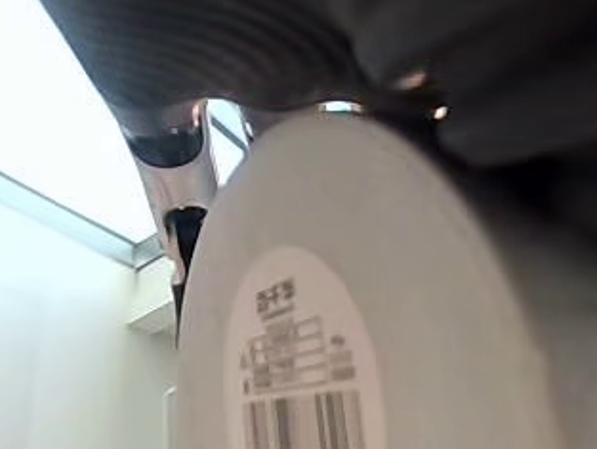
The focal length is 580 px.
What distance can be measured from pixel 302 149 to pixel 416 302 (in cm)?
2.9

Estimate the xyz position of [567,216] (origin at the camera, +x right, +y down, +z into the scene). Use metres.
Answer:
(0.029, -0.001, 0.060)

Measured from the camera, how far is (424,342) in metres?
0.066

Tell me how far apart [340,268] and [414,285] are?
0.044 feet

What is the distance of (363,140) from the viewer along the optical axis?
0.073 meters

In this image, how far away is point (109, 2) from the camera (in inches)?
3.02

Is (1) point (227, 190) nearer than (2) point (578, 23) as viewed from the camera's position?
No

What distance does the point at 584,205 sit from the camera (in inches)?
2.28

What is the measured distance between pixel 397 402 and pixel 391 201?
0.082 feet

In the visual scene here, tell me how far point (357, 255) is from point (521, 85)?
29mm

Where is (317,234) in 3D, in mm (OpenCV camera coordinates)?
(3, 1, 81)

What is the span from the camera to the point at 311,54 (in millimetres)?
75

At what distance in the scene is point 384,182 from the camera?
7.0 centimetres

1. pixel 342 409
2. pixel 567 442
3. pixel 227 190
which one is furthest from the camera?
pixel 227 190

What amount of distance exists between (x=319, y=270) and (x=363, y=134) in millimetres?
20

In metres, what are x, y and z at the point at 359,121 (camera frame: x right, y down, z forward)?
(0.008, -0.013, 0.073)

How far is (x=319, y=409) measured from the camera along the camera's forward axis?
0.082 meters

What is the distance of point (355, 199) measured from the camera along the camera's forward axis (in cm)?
7.4

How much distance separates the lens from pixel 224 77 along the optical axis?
0.084m

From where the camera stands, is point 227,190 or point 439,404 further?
point 227,190

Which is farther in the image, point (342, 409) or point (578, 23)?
point (342, 409)

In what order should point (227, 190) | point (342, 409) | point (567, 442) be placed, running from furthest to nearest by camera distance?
point (227, 190) → point (342, 409) → point (567, 442)

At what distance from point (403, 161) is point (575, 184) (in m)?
0.019
